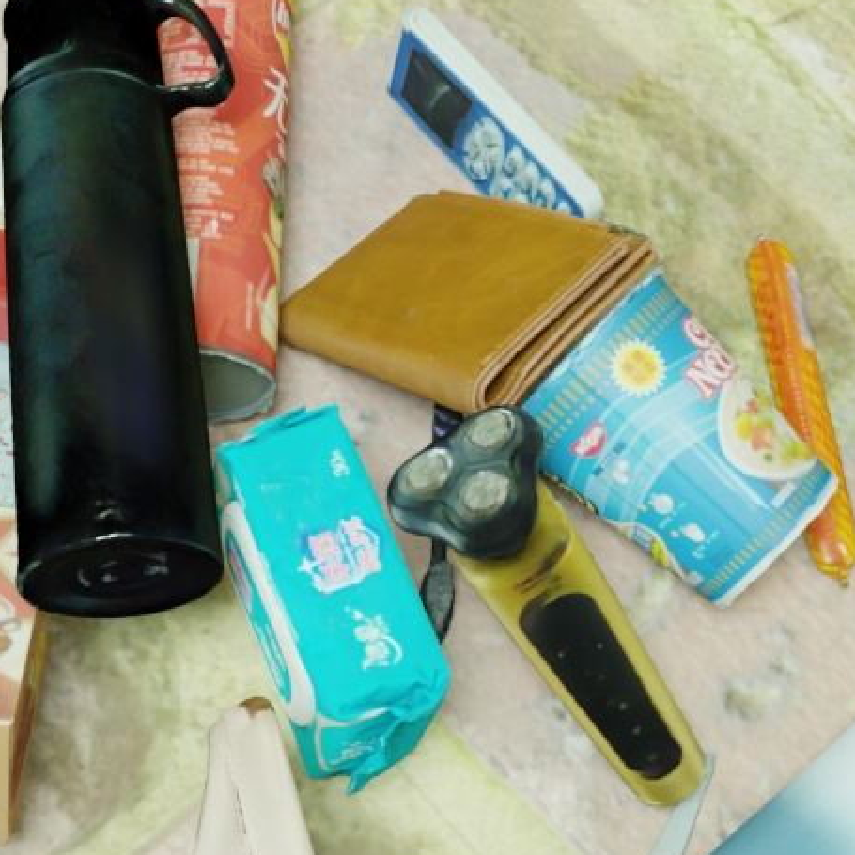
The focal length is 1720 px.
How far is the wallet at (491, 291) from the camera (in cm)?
69.3
